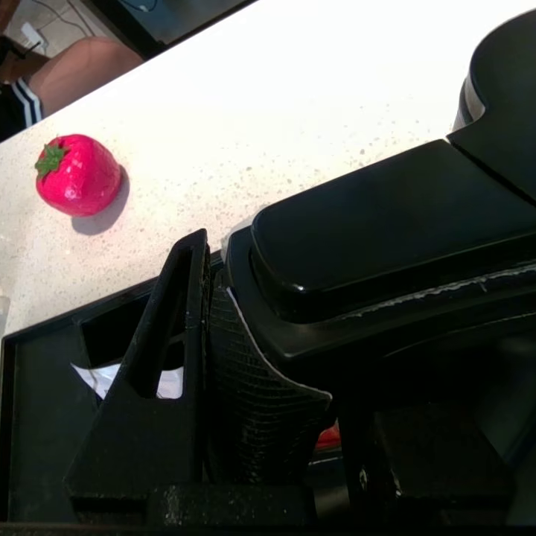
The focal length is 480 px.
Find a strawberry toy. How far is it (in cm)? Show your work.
Pixel: (78, 176)
Edges: (40, 152), (115, 199)
Apparent size = sqrt((115 - 40)**2 + (199 - 152)**2) = 89 px
Real size ~ 8.1 cm
Depth = focal length * real size / apparent size = 480 * 8.1 / 89 = 43.7 cm
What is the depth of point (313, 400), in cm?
8.9
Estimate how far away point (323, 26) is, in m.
0.392
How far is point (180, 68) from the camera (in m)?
0.475
